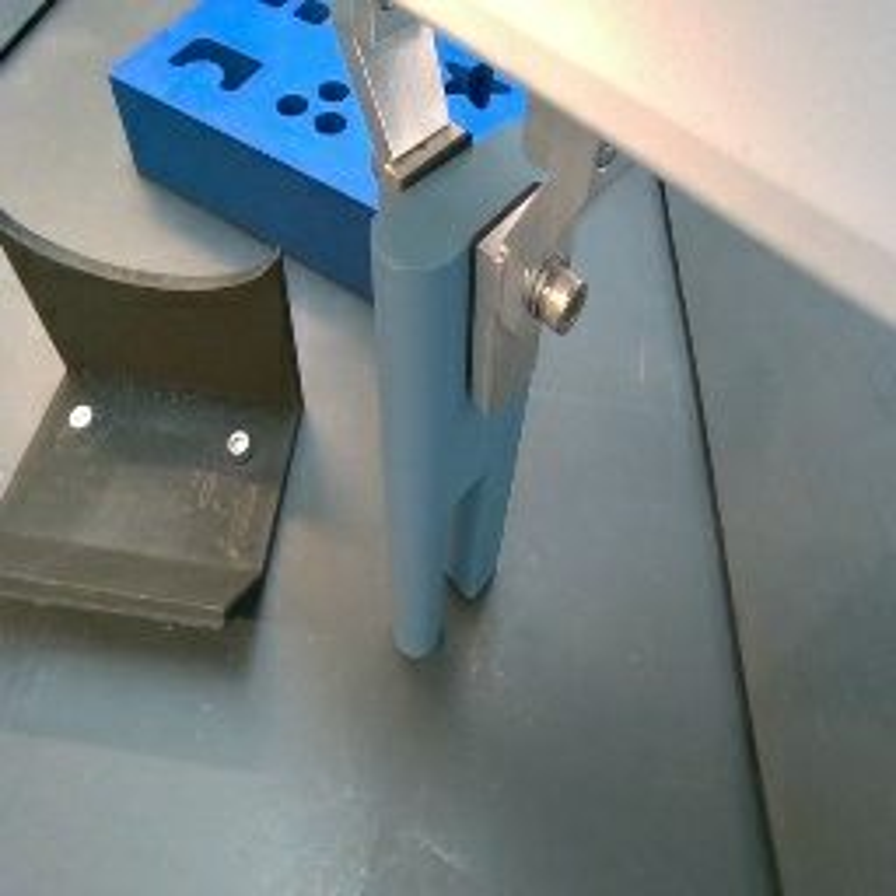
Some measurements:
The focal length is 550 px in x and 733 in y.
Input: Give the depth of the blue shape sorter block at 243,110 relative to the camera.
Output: around 12.2 in
